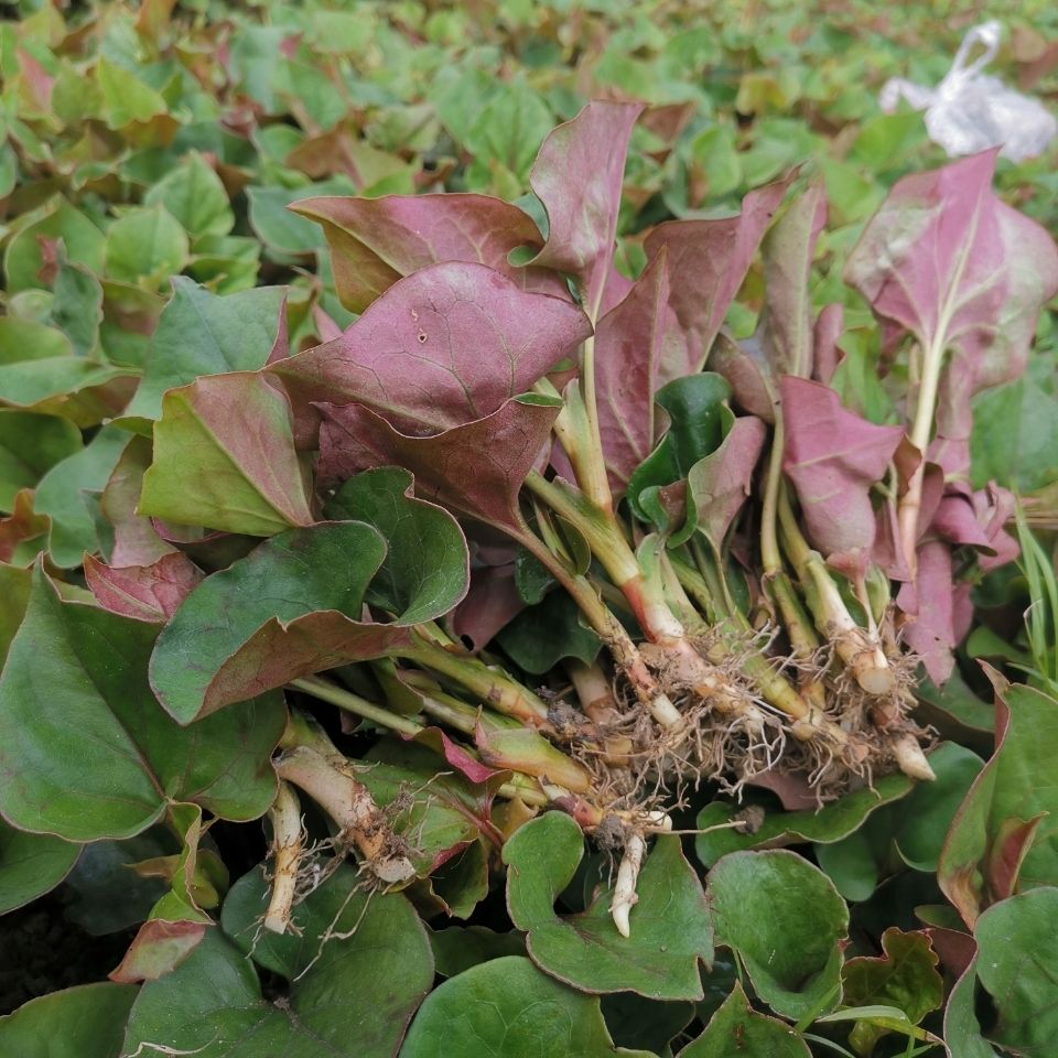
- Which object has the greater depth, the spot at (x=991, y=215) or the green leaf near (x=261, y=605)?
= spot at (x=991, y=215)
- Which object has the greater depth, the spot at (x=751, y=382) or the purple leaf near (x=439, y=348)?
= spot at (x=751, y=382)
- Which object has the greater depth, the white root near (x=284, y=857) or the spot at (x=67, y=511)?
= spot at (x=67, y=511)
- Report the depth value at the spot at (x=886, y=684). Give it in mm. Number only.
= 312
